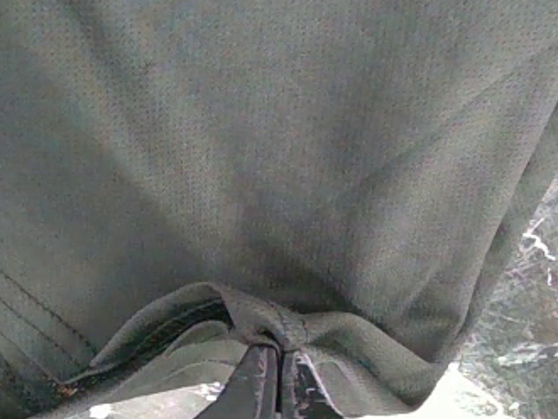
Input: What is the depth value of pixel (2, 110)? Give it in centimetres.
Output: About 16.8 cm.
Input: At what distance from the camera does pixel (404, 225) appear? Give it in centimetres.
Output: I'd estimate 19.2 cm.
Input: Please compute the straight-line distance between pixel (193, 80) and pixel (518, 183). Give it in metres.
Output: Around 0.098 m.
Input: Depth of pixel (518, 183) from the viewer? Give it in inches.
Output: 7.6 in.
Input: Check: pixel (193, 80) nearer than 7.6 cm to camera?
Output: nope
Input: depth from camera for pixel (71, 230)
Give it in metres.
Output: Pixel (71, 230) sits about 0.183 m away.
